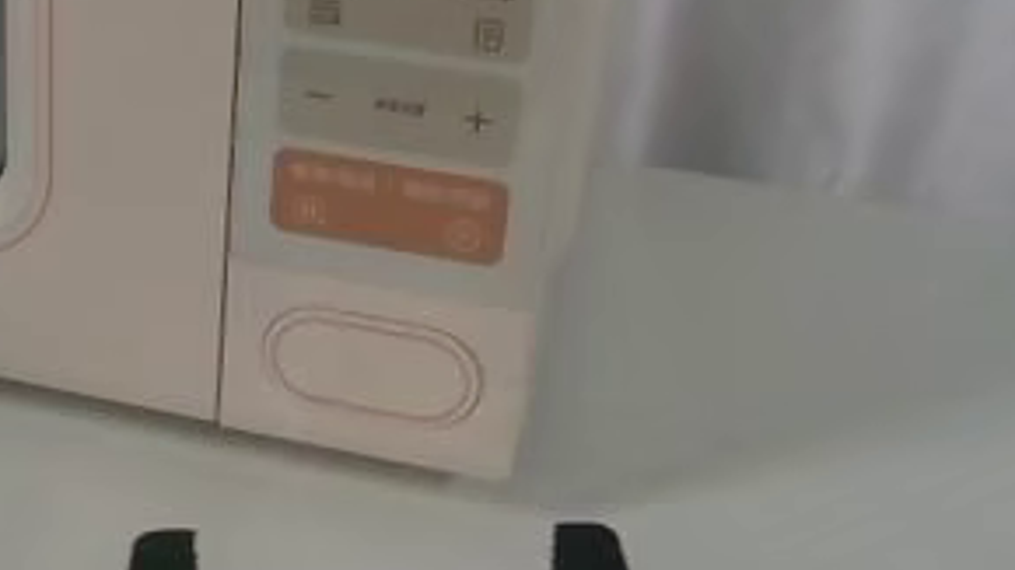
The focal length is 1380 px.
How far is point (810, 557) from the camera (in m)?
0.367
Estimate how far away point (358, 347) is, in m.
0.358
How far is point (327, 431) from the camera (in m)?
0.370
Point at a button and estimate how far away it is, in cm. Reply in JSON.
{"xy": [348, 358], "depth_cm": 35.9}
